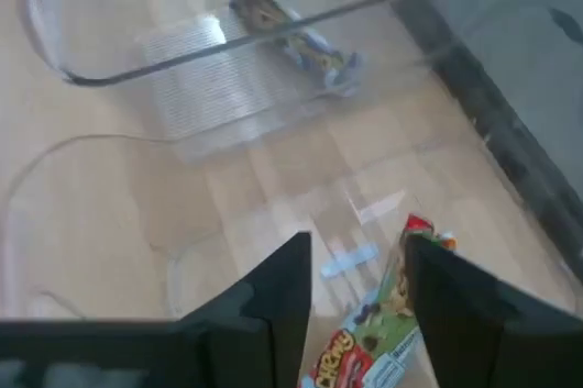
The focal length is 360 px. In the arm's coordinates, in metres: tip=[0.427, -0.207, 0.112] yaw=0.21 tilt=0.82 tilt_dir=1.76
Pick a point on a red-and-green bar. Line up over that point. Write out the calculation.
Red-and-green bar: pixel (375, 336)
Where the gripper would land: (338, 314)
Gap right in the picture: about 0.017 m
Gap up in the picture: about -0.015 m
Picture right, in the arm's axes = (cos(yaw), sin(yaw)) = (cos(0.21), sin(0.21)) = (0.978, 0.208)
Picture up, in the arm's axes = (-sin(yaw), cos(yaw)) = (-0.208, 0.978)
Move = gap right * picture right + gap up * picture up = 0.017 * (0.978, 0.208) + (-0.015) * (-0.208, 0.978) = (0.020, -0.011) m
Goal = tip + move = (0.427, -0.207) + (0.020, -0.011) = (0.447, -0.218) m
Distance to move = sqrt(0.020^2 + (-0.011)^2) = 0.023 m
Lined up before the move (within 0.02 m)? 0.023 >= 0.02, so no
